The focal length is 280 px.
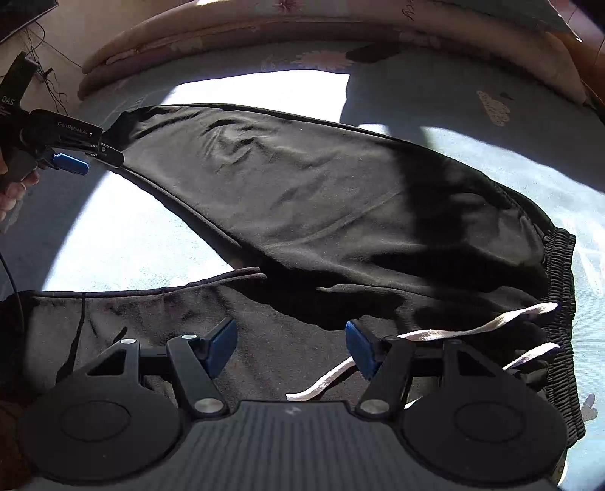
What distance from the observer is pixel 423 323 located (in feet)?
0.749

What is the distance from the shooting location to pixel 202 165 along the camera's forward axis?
398 millimetres

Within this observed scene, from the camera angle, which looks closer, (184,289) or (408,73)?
(184,289)

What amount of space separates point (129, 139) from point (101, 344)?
441 millimetres

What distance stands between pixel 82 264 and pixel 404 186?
46.8 cm

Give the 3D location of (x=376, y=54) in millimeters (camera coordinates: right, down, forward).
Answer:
(207, -502, 547)

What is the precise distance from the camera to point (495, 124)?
1.214 ft

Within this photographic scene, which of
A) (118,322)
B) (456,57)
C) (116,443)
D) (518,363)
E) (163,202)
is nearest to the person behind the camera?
(116,443)

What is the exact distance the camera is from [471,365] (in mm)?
71

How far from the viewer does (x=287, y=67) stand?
1.793 feet

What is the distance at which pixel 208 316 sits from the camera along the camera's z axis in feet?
0.892

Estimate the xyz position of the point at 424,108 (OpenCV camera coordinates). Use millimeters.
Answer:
(228, -258, 405)

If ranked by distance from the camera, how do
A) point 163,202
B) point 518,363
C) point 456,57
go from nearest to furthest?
point 518,363 → point 163,202 → point 456,57

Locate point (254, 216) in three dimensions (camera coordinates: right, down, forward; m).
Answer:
(-0.046, -0.048, 0.329)

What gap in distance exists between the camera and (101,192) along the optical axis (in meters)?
0.421

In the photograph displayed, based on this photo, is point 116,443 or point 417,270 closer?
point 116,443

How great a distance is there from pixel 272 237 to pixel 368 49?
0.628 metres

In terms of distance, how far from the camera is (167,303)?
28.5cm

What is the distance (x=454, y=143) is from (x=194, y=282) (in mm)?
410

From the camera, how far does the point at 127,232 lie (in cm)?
35.6

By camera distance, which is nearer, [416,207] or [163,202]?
[416,207]

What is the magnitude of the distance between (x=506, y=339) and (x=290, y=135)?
0.387 meters

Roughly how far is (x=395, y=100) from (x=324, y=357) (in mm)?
444
